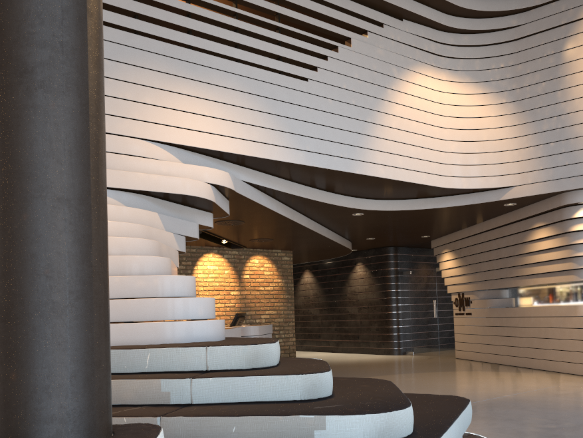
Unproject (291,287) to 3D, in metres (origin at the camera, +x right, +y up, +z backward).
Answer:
(0.00, -1.54, -13.06)

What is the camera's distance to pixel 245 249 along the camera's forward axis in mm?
12468

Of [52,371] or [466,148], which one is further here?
[466,148]

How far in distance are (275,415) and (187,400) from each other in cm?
69

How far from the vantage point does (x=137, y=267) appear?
186 inches

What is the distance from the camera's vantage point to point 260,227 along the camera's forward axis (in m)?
9.67

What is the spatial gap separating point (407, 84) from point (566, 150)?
2.41 meters

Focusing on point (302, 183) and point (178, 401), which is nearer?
point (178, 401)

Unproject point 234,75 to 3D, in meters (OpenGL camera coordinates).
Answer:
(-0.63, 1.57, -6.75)

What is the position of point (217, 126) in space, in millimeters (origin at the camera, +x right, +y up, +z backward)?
(-796, 989, -6510)

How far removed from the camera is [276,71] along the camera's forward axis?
23.7 ft

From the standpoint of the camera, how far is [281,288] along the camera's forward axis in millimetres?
12891

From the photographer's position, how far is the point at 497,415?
5.71m

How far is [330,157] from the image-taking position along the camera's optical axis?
294 inches

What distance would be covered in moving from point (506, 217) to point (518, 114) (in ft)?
6.57

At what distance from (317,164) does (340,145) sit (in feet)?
1.60

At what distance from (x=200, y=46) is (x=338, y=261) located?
10.2 m

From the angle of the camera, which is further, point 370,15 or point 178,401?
point 370,15

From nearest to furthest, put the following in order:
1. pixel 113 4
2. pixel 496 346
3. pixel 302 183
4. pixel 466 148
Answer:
1. pixel 113 4
2. pixel 302 183
3. pixel 466 148
4. pixel 496 346

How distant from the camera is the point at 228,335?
8.57m

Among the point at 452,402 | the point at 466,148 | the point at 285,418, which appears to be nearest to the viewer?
the point at 285,418

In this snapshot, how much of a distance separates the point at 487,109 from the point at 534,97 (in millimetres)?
655

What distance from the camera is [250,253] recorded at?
12.5 meters
